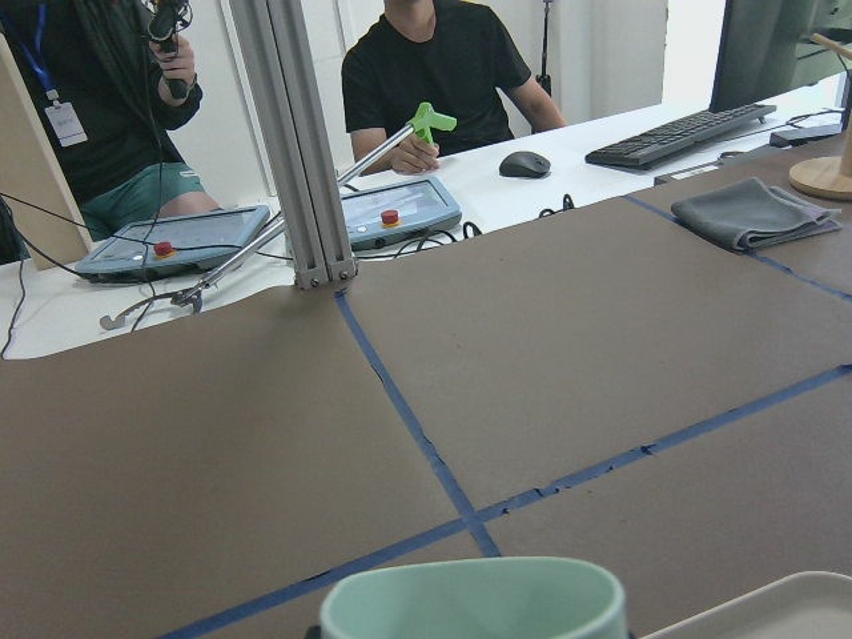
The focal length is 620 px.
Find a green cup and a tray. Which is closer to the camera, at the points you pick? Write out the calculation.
Green cup: pixel (503, 598), depth ~ 18.0 cm
Tray: pixel (806, 605), depth ~ 30.2 cm
Compare the depths: 18.0 < 30.2
Closer to the camera: green cup
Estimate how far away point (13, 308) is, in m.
1.027
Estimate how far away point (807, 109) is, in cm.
137.8
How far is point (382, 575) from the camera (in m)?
0.176
